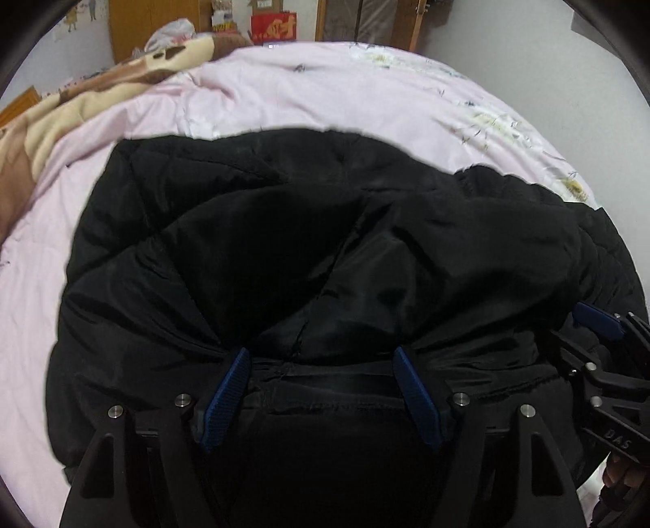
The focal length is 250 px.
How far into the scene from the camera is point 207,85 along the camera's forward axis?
368 millimetres

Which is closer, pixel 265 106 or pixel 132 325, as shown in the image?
pixel 132 325

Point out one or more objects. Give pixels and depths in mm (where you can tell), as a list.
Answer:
- black padded jacket [284, 227]
- pink flowered bed cover [325, 89]: 341 mm

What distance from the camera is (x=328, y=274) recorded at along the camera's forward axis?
106 mm

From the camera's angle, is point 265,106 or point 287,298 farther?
point 265,106

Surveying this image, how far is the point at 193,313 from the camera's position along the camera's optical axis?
0.357 ft

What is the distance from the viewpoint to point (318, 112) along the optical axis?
0.985 feet

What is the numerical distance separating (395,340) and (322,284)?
0.041 metres

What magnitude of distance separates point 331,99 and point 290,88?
0.265 ft

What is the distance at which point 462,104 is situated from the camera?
38.2cm

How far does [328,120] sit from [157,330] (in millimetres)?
328

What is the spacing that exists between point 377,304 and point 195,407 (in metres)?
0.080

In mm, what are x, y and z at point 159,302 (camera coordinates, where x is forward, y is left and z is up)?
(107, 82, -9)

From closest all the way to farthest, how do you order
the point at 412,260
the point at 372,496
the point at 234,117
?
1. the point at 372,496
2. the point at 412,260
3. the point at 234,117

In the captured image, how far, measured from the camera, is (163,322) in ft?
0.353

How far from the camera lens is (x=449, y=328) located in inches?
3.97

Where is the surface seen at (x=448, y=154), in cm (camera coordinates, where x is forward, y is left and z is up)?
(28.5, -17.7, 18.3)

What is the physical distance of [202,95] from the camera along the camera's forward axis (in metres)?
0.330
